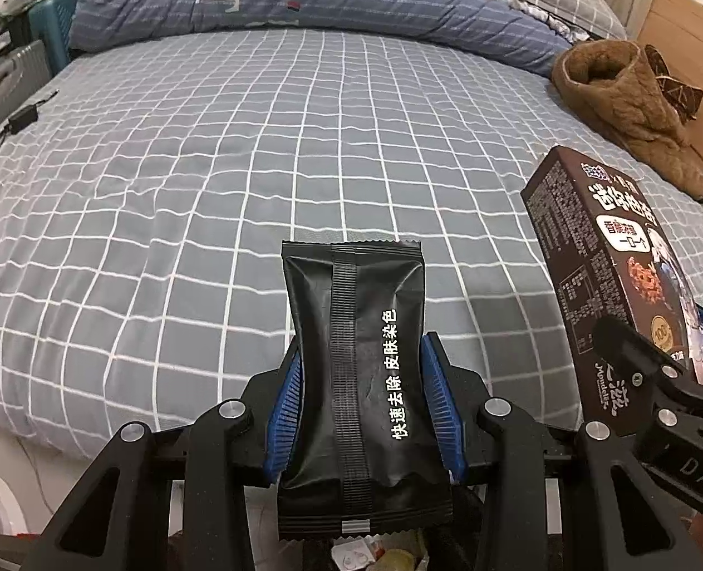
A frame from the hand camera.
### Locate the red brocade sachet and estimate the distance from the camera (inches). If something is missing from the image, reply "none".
none

### Using depth, how far is the spot at pixel (154, 251) from the spot at pixel (209, 340)?
About 4.1 inches

### How far is the spot at pixel (486, 227) from the black sachet at (360, 389)? If something is missing from the image, reply "none".
About 11.0 inches

